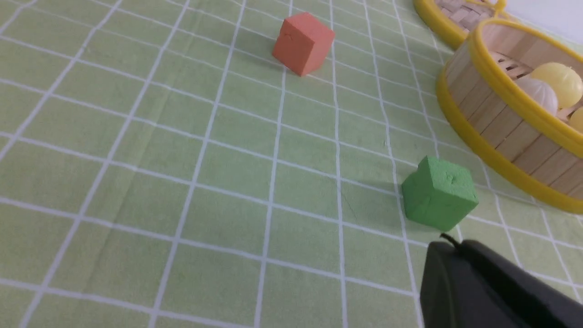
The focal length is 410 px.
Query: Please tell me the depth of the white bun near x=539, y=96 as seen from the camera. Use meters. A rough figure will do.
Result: roughly 0.36 m
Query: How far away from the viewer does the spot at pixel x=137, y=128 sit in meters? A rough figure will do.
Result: roughly 0.25 m
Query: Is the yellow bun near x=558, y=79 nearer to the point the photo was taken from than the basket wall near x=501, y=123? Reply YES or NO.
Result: NO
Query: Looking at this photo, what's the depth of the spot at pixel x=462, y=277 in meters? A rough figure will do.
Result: roughly 0.10 m
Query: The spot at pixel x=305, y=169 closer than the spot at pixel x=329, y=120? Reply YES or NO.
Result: YES
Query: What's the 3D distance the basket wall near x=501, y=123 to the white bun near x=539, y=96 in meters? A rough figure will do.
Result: roughly 0.04 m
